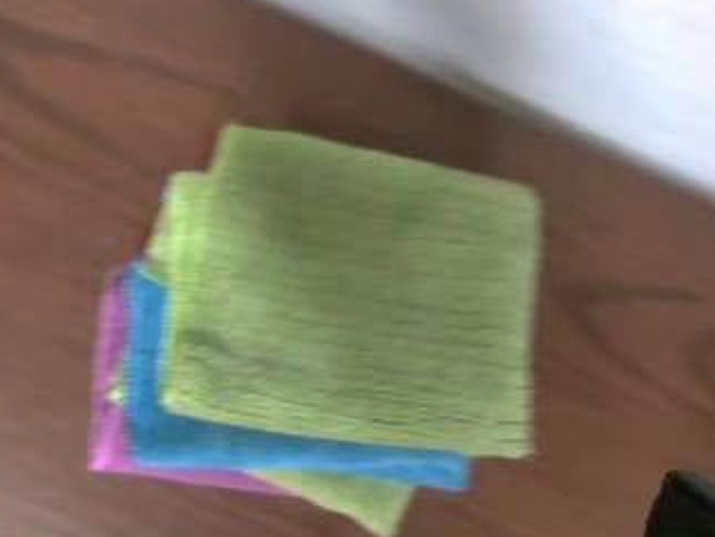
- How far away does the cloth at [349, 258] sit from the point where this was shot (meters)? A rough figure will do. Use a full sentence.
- The depth of the cloth at [349, 258] is 0.30 m.
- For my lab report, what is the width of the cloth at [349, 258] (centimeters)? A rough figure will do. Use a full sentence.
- Edge to edge, the cloth at [349, 258] spans 16 cm.
